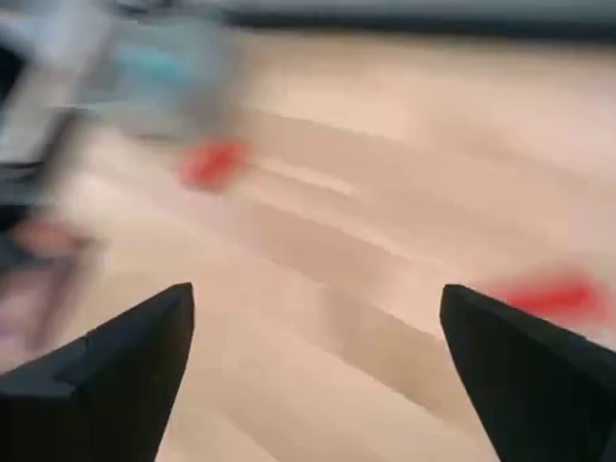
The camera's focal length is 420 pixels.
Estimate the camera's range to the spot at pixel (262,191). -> roughly 42.3 cm
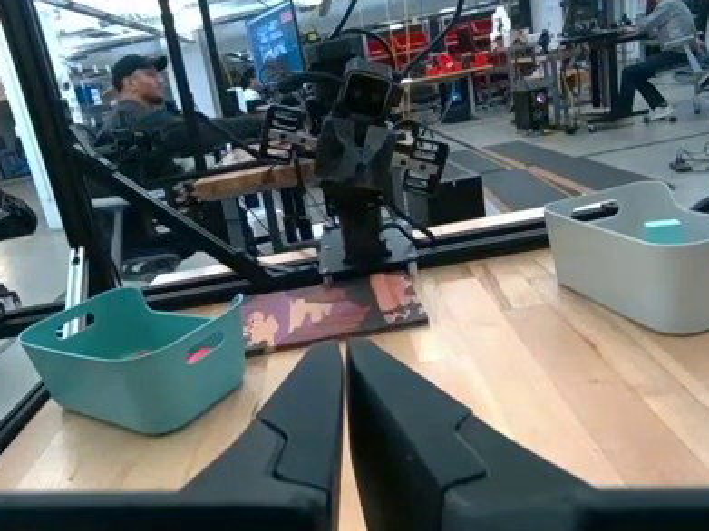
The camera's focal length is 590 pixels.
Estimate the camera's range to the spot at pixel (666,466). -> roughly 36.3 cm
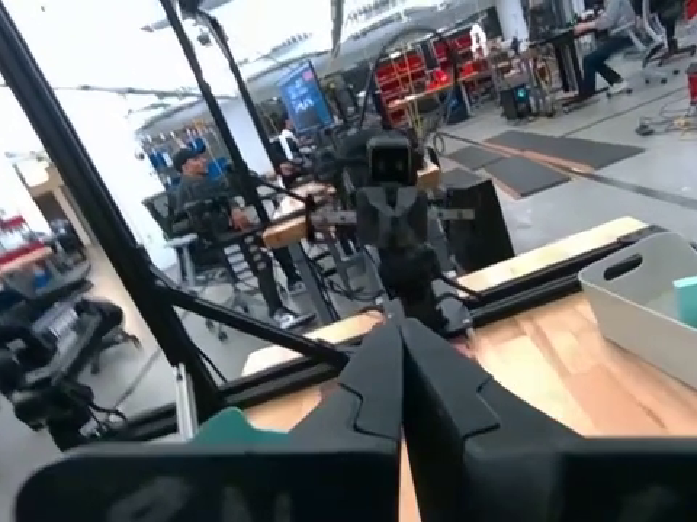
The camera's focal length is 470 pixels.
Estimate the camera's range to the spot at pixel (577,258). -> roughly 71.5 cm
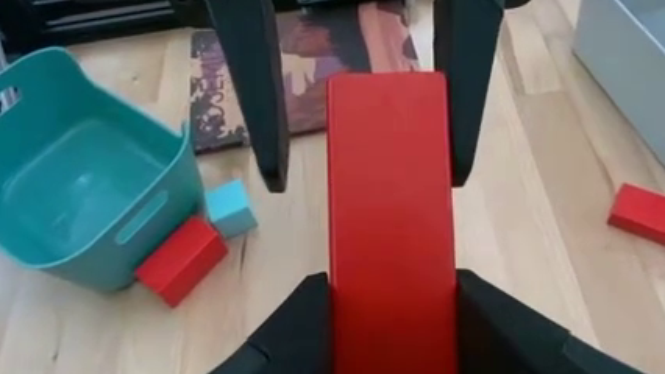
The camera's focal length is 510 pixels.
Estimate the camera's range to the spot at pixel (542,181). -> roughly 39.3 cm
